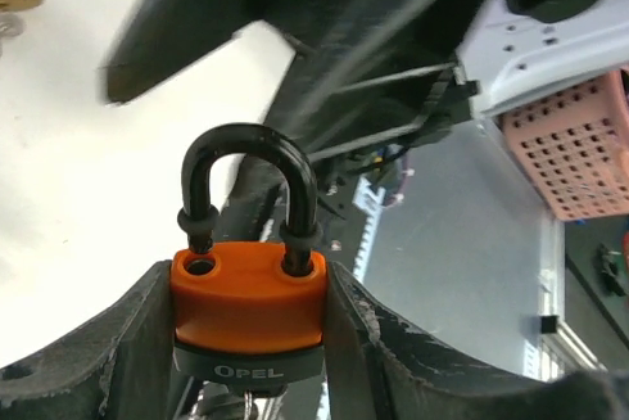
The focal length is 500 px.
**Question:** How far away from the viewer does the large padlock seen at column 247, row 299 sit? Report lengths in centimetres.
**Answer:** 12.3 cm

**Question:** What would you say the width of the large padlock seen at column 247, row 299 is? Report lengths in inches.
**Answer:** 1.6 in

